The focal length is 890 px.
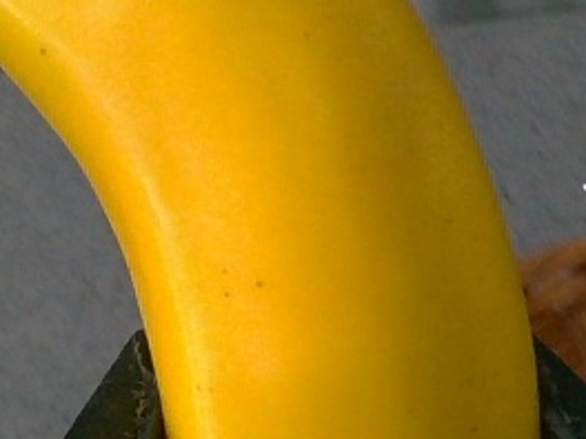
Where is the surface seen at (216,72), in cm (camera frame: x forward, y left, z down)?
(7.1, 0.6, -1.2)

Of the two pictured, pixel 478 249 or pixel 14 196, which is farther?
pixel 14 196

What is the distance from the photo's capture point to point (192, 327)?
0.241 feet

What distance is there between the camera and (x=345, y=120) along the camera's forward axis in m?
0.072

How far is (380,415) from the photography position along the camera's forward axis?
0.071 meters

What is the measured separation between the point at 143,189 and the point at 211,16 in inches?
0.62

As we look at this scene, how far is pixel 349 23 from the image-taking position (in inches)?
2.93

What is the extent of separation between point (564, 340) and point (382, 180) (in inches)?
7.56

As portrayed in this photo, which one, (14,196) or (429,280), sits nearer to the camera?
(429,280)

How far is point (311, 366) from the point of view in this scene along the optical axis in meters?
0.070

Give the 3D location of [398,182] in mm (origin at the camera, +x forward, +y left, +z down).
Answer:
(73, -8, -3)

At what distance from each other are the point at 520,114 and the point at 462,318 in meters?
0.326

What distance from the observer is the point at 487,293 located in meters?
0.077

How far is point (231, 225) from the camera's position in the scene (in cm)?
7.1

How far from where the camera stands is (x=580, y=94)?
1.245ft

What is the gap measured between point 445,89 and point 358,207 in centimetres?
1.6

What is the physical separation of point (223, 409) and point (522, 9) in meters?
0.427

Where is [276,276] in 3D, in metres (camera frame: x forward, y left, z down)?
(0.071, 0.001, 0.004)

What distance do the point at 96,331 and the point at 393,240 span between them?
1.096ft

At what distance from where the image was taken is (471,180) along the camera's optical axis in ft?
0.258
